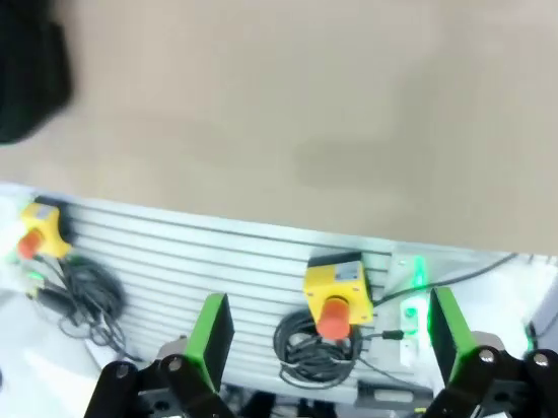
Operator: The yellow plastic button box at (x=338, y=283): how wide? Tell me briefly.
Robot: Maybe 78 millimetres.
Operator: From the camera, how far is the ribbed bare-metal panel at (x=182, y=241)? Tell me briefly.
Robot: Estimated at 496 millimetres.
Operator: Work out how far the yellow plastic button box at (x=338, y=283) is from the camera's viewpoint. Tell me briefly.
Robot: Maybe 429 millimetres.
